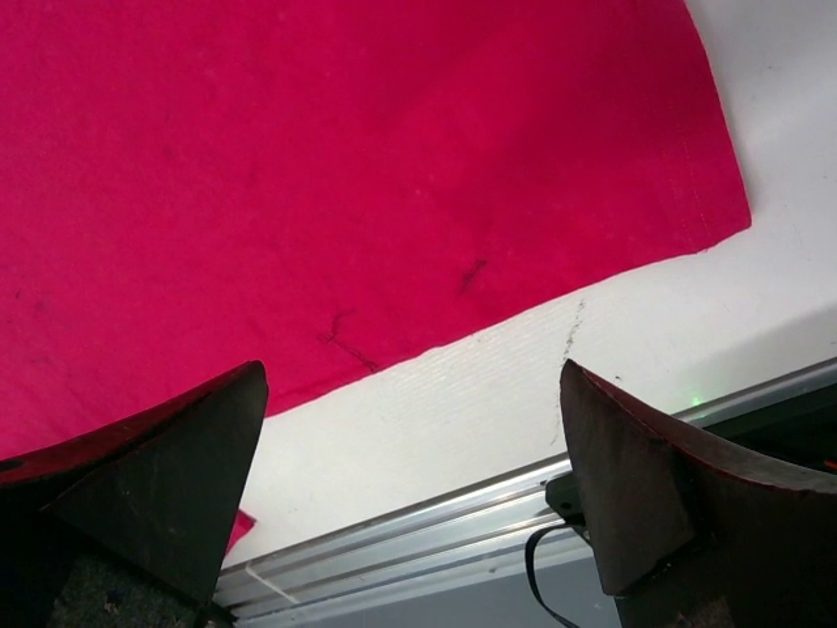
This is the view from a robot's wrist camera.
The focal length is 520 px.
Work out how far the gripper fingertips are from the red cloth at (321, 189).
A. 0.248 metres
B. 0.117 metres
B

